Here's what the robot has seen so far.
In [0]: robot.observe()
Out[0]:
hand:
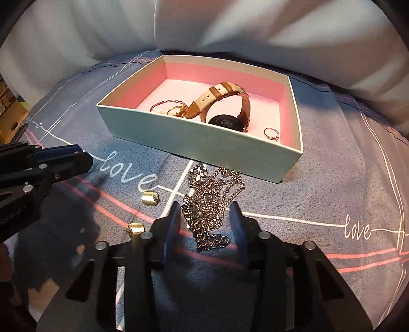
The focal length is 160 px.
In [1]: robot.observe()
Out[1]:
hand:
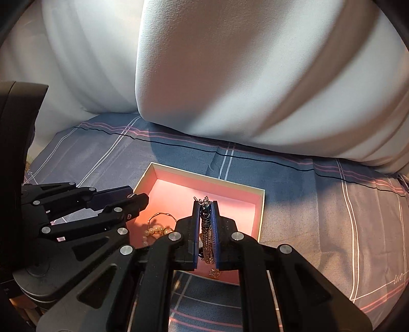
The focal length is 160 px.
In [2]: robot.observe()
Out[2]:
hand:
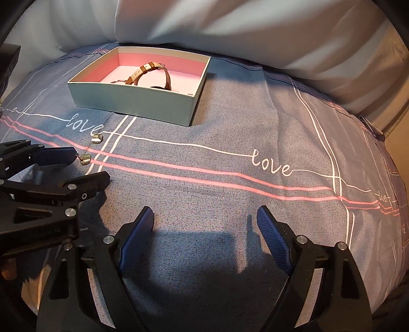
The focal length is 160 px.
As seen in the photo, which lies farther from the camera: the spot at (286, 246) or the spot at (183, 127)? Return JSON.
{"estimate": "spot at (183, 127)"}
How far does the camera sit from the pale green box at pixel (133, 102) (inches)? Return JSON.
{"estimate_in": 6.7}
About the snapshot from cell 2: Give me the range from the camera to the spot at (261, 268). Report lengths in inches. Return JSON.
{"estimate_in": 4.2}
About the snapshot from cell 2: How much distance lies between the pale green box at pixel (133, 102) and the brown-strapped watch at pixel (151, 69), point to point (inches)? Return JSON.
{"estimate_in": 2.0}
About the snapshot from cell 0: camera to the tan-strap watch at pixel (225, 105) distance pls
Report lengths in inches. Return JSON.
{"estimate_in": 7.9}
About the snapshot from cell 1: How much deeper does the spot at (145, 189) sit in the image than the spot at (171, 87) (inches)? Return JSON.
{"estimate_in": 3.1}
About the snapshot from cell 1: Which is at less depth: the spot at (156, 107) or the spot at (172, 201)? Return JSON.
{"estimate": "spot at (156, 107)"}
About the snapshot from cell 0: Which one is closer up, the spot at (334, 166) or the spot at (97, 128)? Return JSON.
{"estimate": "spot at (334, 166)"}
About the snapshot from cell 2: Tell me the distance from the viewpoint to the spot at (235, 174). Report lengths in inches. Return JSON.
{"estimate_in": 6.2}
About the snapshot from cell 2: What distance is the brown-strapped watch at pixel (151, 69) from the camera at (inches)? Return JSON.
{"estimate_in": 6.7}
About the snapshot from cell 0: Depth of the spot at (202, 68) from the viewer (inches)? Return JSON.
{"estimate_in": 8.2}
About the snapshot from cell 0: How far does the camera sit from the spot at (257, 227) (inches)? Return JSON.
{"estimate_in": 3.2}
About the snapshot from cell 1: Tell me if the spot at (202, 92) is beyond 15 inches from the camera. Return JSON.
{"estimate": false}
